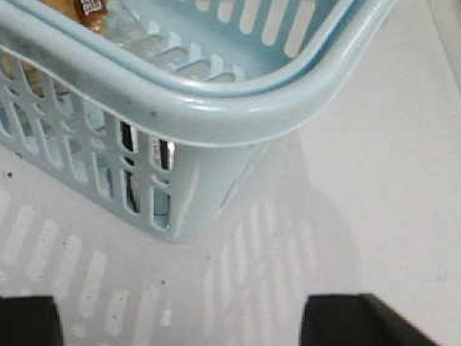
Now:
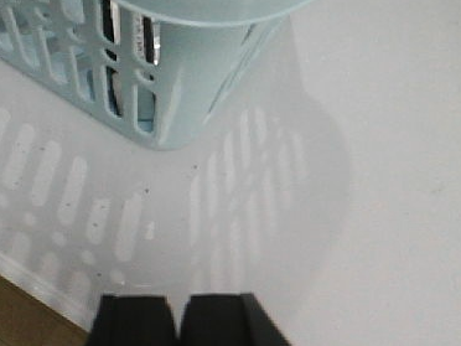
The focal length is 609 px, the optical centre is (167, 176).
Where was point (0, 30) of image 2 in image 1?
[27, 134]
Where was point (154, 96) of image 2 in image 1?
[168, 196]
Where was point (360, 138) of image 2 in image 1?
[365, 228]
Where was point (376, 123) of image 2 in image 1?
[380, 213]
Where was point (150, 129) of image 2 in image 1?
[165, 224]
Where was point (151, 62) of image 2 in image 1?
[166, 168]
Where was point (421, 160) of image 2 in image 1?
[426, 249]
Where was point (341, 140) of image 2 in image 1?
[347, 231]
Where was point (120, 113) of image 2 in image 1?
[137, 209]
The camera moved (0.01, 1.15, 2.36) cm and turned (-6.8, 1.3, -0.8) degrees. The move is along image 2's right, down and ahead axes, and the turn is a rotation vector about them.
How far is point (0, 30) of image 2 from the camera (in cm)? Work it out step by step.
In image 1: (27, 134)
Lens distortion: small
With the camera's turn undone = (27, 134) rotated by (6.8, -1.3, 0.8) degrees = (11, 58)
Parallax in y = 58 - 30 = 28 px
Pixels from centre = 58 - 176 = -118 px
Depth = (focal length * move down - pixels from centre * move ahead) / parallax = (609 * 1.15 - (-118) * 2.36) / 28 = (700.35 - (-278.48)) / 28 = 978.83 / 28 = 35.0 cm
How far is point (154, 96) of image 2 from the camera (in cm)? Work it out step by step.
In image 1: (168, 196)
Lens distortion: small
With the camera's turn undone = (168, 196) rotated by (6.8, -1.3, 0.8) degrees = (154, 123)
Parallax in y = 123 - 96 = 27 px
Pixels from centre = 123 - 176 = -53 px
Depth = (focal length * move down - pixels from centre * move ahead) / parallax = (609 * 1.15 - (-53) * 2.36) / 27 = (700.35 - (-125.08)) / 27 = 825.43 / 27 = 30.6 cm
